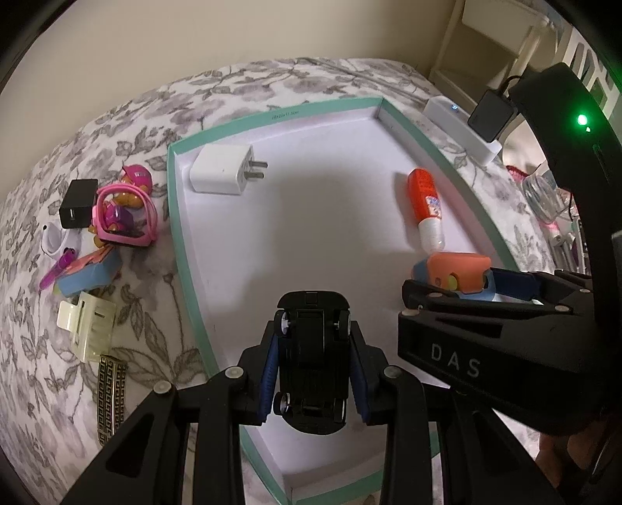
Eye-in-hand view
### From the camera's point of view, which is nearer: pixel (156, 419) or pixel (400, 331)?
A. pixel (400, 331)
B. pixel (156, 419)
B

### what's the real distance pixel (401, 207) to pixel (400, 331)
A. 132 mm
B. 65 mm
A

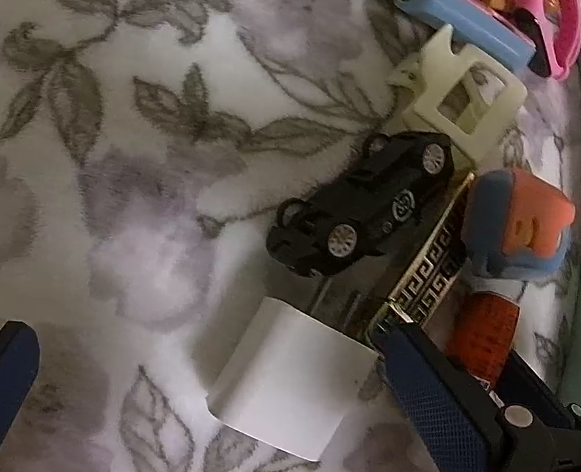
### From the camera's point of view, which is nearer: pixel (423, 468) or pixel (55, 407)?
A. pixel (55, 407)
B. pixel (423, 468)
A

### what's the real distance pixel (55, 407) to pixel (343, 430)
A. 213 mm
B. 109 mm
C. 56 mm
B

